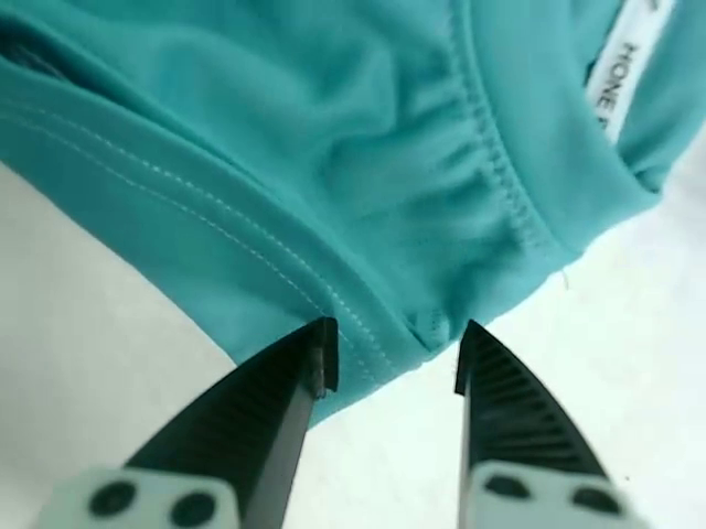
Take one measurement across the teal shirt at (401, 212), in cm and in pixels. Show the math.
Actual size ≈ 13.8 cm
Edges: (65, 212), (639, 212)
Size in the image = 639 − 65 = 574 px
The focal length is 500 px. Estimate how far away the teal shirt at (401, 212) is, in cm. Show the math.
Depth = focal length × actual size ÷ size in the image = 500 × 13.8 ÷ 574 = 12.0 cm
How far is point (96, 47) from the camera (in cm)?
11.1
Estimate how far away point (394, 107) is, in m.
0.11
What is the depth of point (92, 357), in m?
0.14
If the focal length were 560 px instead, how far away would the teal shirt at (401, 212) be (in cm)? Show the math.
Depth = focal length × actual size ÷ size in the image = 560 × 13.8 ÷ 574 = 13.5 cm
